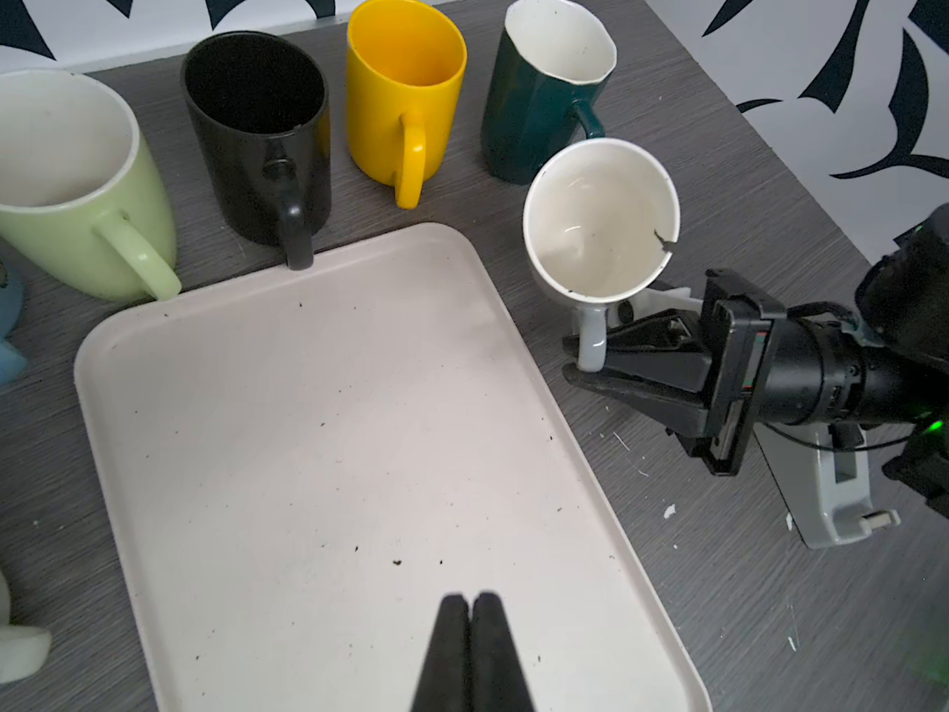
### A guess about which side of the handle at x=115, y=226 the yellow mug at x=404, y=43 is on turned out correct. Which side was guessed, left or right?
right

### Suppose the yellow mug at x=404, y=43 is to be moved into the handle's column of the photo. Is the needed shift toward the right?
no

### If you spun the picture half a turn, which of the handle or the black mug at x=255, y=89 would sit lower in the frame?
the black mug

### With scissors working up from the picture's bottom, which of the handle or the yellow mug at x=404, y=43 do they reach first?
the handle

